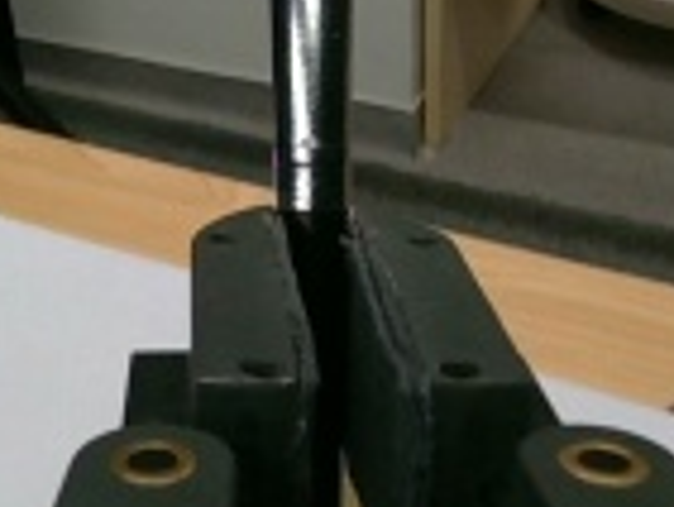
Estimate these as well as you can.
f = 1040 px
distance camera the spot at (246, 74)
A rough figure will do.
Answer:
Approx. 6 feet
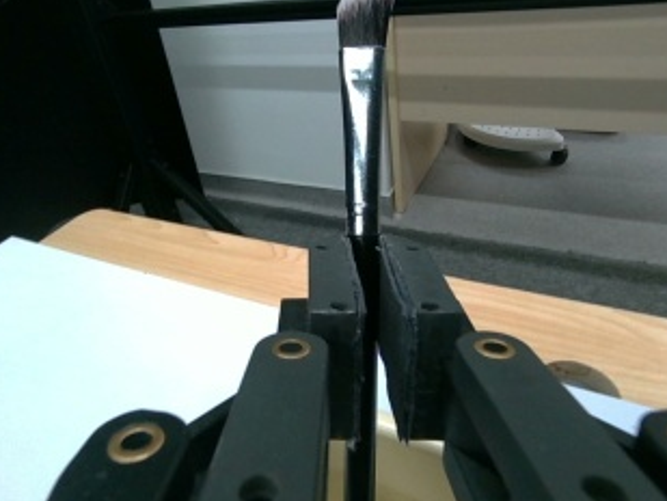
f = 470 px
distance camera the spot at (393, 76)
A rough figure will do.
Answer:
Approx. 4 feet
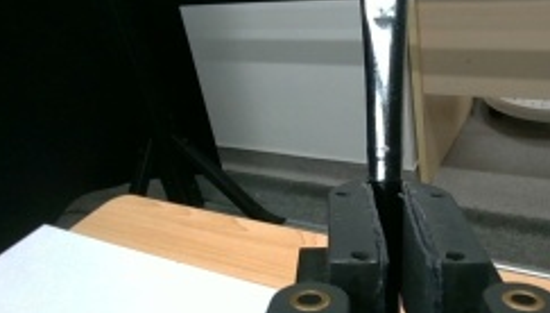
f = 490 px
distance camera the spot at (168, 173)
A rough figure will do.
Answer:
Approx. 5 feet
